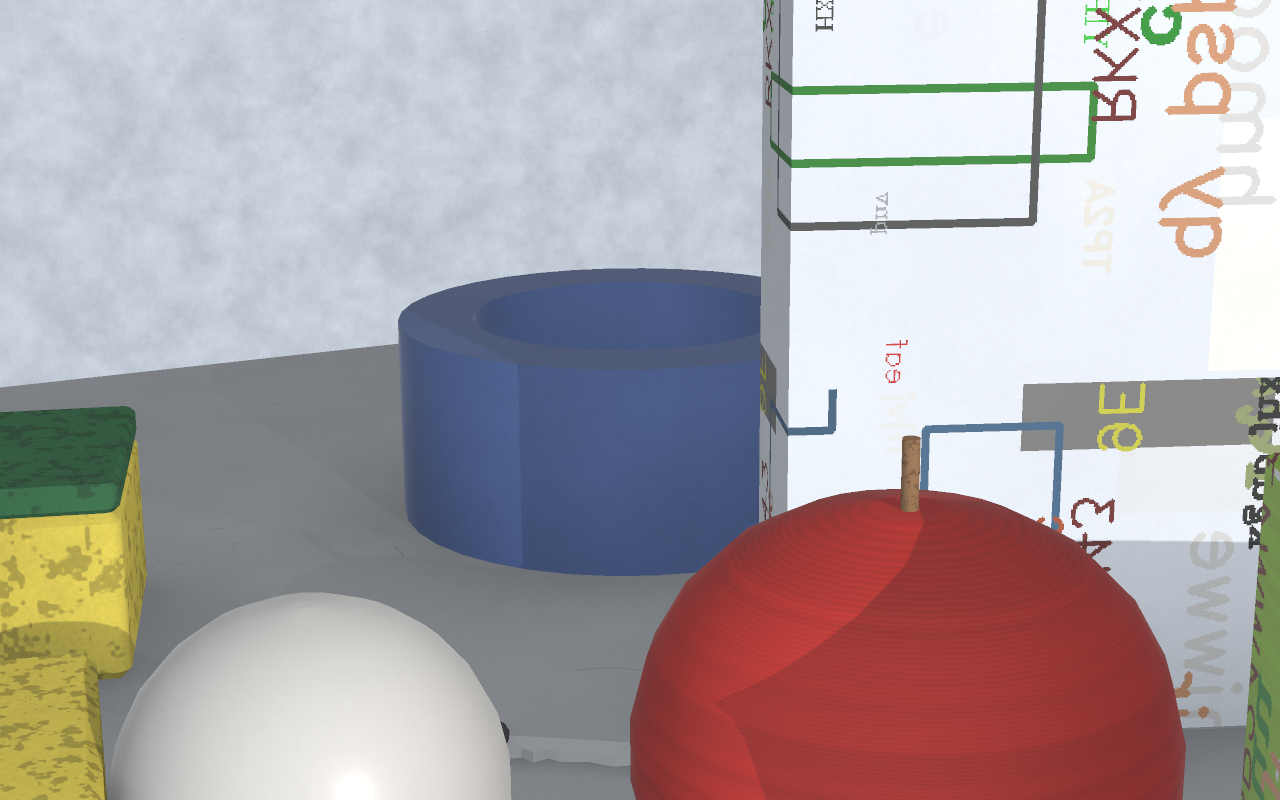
Between the spot at pixel (303,582) and the spot at pixel (174,668), the one more in the foreground is the spot at pixel (174,668).
Looking through the camera, the spot at pixel (808,769) is about 10.3 in away.
Between the spot at pixel (501,701) and the spot at pixel (113,253), the greater distance from the camera belongs to the spot at pixel (113,253).
From where the picture was taken, the spot at pixel (8,105) is about 110.8 in away.
From the look of it, the spot at pixel (253,155) is 114.3 in from the camera.
The distance of the spot at pixel (303,582) from the spot at pixel (113,253) is about 99.4 in.
